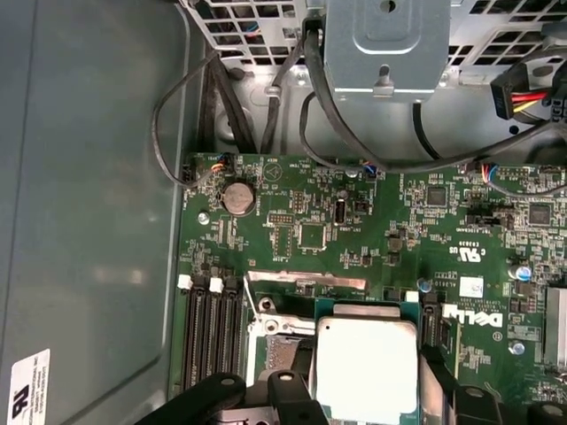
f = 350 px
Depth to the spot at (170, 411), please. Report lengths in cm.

9.5

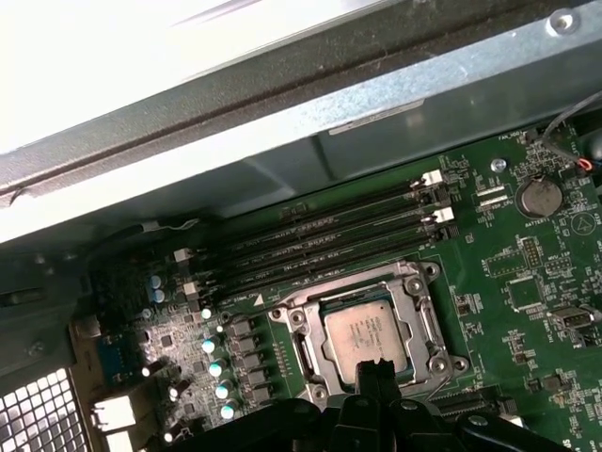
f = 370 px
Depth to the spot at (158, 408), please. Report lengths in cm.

23.5

